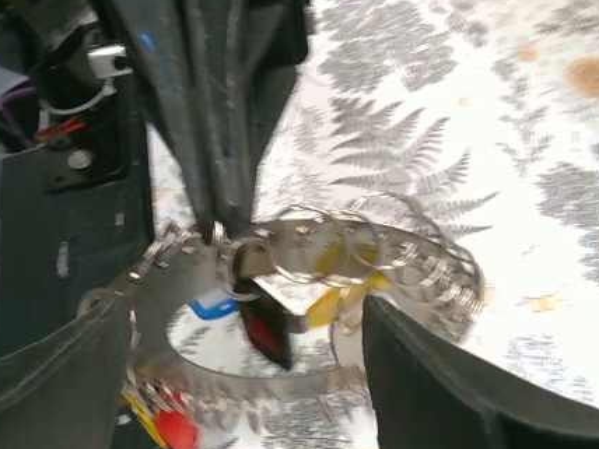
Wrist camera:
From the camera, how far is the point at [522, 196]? 37.0 centimetres.
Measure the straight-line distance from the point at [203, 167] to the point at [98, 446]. 6.8 centimetres.
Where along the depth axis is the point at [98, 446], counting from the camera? 11.3 centimetres.
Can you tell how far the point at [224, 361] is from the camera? 33.3 centimetres.
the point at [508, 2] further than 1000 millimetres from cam Nope.
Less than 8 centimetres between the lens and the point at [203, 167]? Nope.
